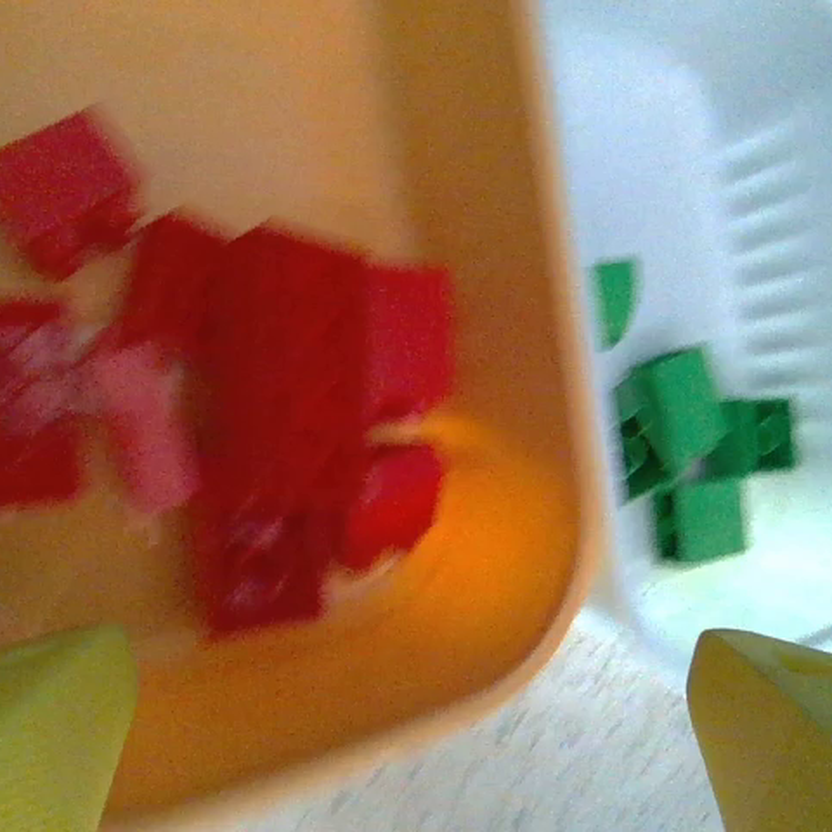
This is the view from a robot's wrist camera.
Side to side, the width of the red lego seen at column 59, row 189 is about 0.03 metres.
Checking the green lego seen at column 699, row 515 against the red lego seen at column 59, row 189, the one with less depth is the red lego.
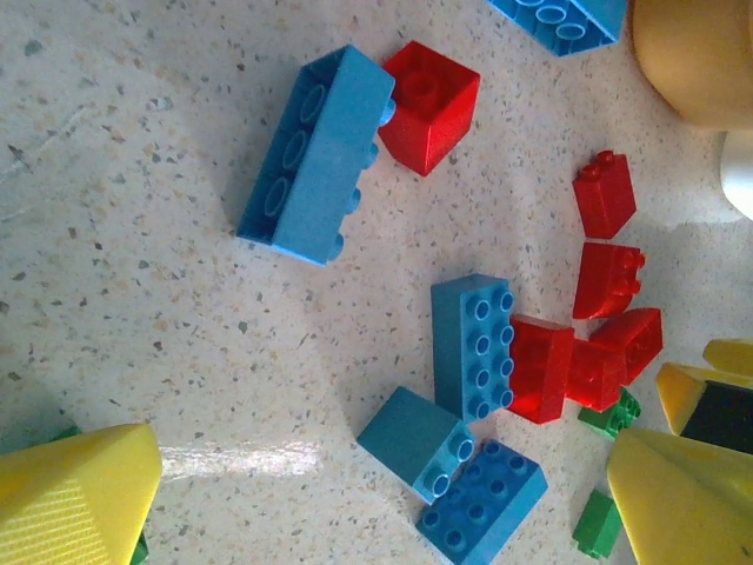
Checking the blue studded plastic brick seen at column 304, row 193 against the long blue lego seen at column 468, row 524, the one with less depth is the blue studded plastic brick.
